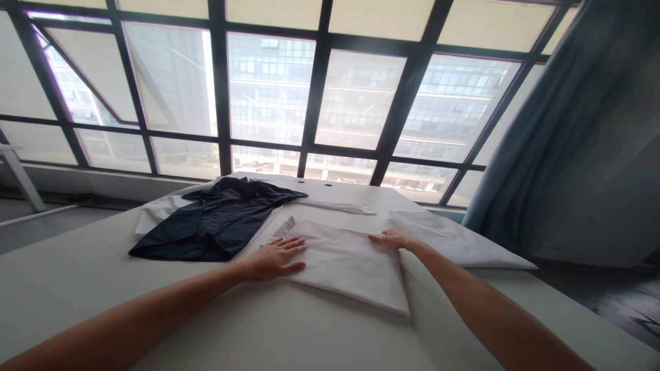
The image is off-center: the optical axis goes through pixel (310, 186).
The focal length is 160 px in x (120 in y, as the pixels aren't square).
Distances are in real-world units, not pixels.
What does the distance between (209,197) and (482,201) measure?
2.272m

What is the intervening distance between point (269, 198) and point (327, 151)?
1075mm

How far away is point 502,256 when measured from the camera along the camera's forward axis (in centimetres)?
47.1

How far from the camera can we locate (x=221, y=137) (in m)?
1.612

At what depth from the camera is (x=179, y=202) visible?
2.040 feet

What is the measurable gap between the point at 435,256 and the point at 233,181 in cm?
84.3

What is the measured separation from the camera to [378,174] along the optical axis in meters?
1.792

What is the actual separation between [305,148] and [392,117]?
0.875 m

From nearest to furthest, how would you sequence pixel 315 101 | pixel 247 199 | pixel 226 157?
pixel 247 199 < pixel 315 101 < pixel 226 157

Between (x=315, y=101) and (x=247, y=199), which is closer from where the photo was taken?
(x=247, y=199)

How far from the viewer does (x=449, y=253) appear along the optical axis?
463 millimetres

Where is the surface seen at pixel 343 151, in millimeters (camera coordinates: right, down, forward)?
(325, -466, 1639)

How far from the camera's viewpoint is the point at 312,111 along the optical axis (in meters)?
1.478

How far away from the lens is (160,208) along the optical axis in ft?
1.802

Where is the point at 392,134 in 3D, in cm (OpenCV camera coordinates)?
(76.9, -65.9, 155.4)

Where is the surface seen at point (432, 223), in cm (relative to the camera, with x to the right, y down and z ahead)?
(47.5, 18.7, 64.4)

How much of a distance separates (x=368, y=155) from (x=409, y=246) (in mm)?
1436

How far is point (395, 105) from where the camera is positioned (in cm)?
147.8

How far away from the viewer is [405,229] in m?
0.577

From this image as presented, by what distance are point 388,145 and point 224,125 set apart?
1.603 metres

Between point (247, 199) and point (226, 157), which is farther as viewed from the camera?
point (226, 157)

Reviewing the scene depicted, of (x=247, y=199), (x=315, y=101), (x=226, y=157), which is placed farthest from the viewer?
(x=226, y=157)
